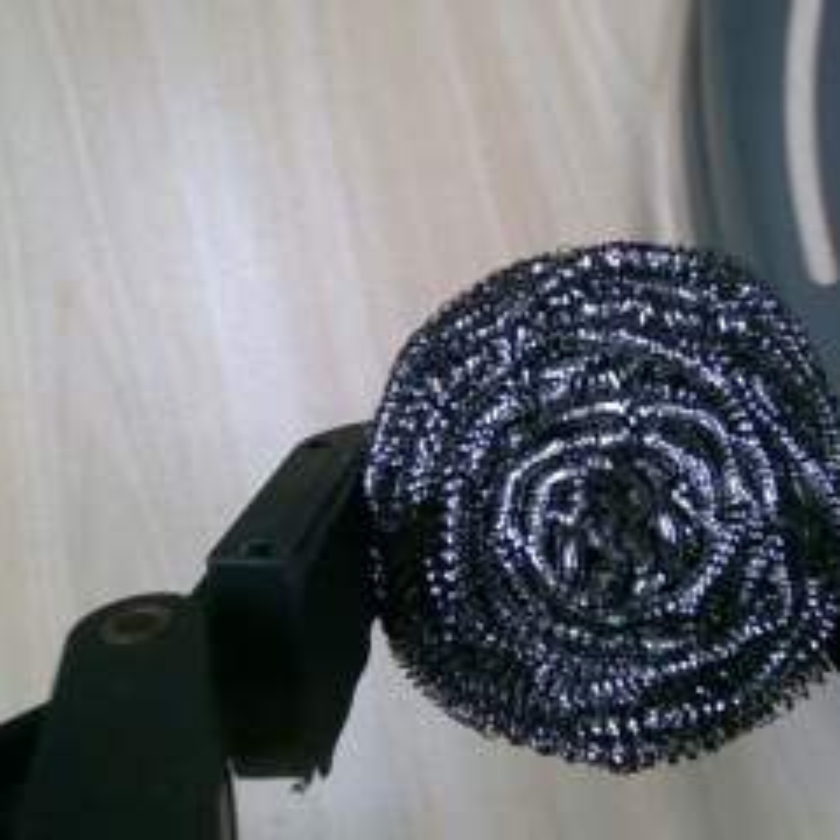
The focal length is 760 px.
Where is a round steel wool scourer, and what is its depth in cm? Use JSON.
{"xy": [610, 477], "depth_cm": 6.5}
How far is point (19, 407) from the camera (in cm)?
20.2
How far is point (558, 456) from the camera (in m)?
0.066
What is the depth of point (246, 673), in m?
0.064
